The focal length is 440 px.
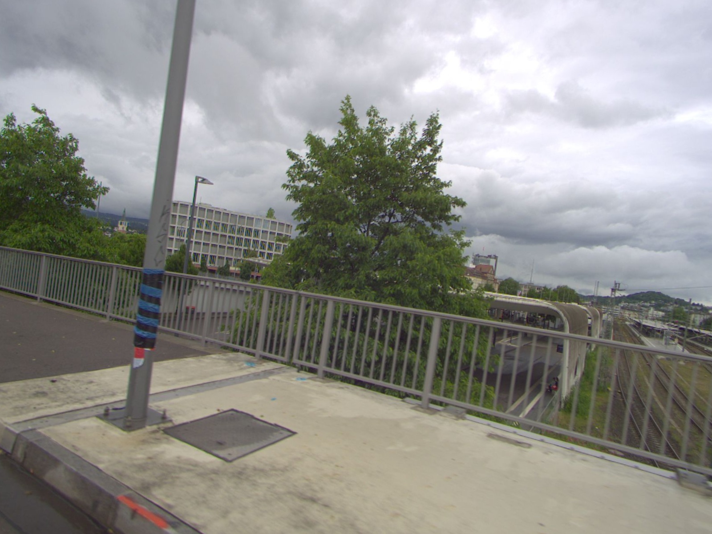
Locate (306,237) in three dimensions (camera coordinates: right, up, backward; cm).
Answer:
(-121, 70, -1080)

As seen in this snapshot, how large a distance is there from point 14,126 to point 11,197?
2.35 meters

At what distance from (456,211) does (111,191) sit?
425 inches

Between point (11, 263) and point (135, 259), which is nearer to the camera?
point (11, 263)

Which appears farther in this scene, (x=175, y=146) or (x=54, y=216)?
(x=54, y=216)

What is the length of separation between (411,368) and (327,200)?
412 centimetres

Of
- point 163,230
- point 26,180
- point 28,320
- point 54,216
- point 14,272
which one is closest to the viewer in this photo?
point 163,230

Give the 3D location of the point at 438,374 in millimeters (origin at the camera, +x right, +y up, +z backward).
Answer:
(1990, -2468, -10481)

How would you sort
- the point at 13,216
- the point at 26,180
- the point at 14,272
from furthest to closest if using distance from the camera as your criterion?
the point at 13,216
the point at 26,180
the point at 14,272

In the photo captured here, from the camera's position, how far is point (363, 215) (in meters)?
10.8

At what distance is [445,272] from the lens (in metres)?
9.91

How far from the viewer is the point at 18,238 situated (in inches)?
433

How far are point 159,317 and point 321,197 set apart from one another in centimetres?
748

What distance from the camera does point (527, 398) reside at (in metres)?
34.4

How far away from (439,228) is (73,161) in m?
11.0

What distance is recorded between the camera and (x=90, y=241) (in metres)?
12.8

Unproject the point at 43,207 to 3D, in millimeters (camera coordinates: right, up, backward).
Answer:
(-8508, 1574, -11800)

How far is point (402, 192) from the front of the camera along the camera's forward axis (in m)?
11.0

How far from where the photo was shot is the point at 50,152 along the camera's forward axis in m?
12.3

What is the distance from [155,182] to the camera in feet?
10.8

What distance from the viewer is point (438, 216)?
35.7ft

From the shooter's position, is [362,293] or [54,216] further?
[54,216]

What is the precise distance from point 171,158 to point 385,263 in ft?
24.6
